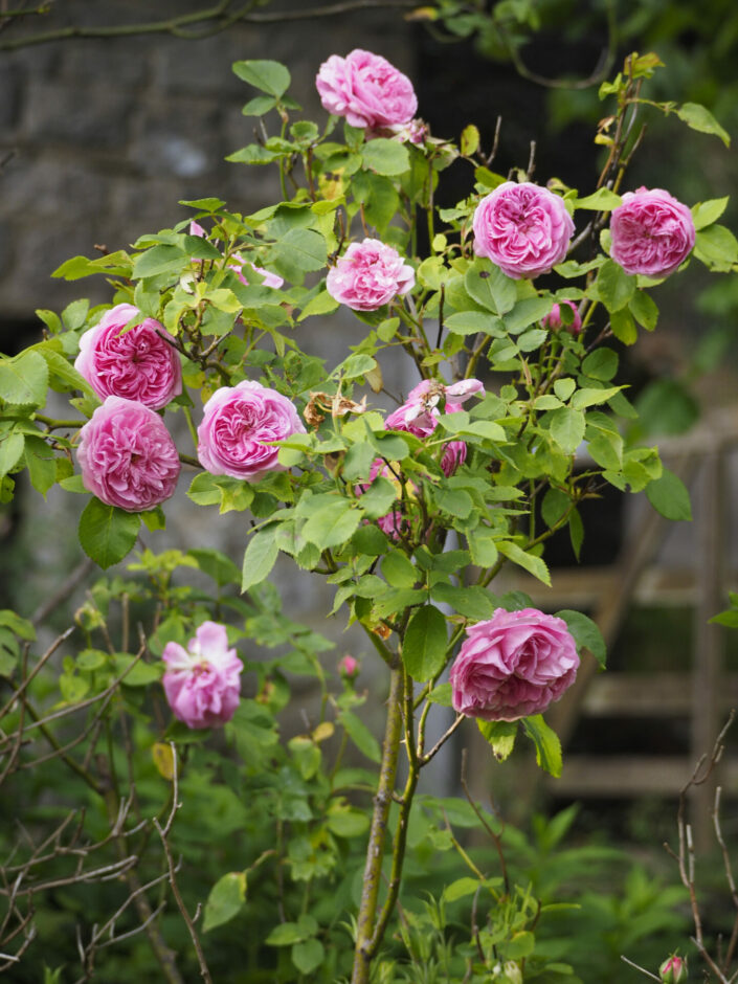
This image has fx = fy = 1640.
How far into the scene is the green leaf located at (425,643), counting from the camera? Measure in cm. Answer in a sentence.
=> The green leaf located at (425,643) appears at a camera distance of 117.5 cm.
Q: distance between the point at (259,416) and the point at (538,631)? Measure in cm. Answer in a sentence.
=> The vector from the point at (259,416) to the point at (538,631) has a length of 25.3 cm.
What is the distance between the camera and the point at (501,280)? Measure in cm. Answer in a sentence.
=> Looking through the camera, the point at (501,280) is about 127.0 cm away.
